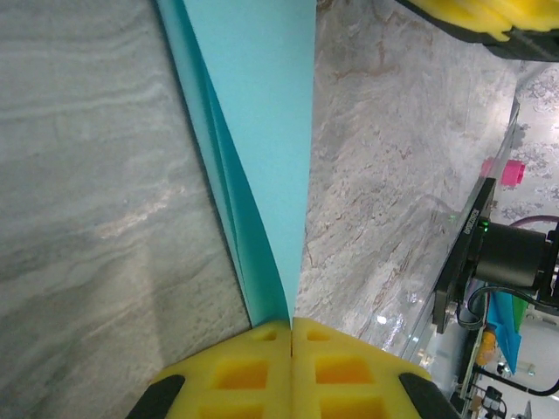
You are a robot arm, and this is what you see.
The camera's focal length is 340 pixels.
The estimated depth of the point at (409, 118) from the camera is 146 mm.
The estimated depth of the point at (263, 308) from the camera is 86 mm.
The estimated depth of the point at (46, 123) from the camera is 42 mm.
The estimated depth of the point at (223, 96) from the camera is 61 mm.
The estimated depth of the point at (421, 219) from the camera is 199 mm.
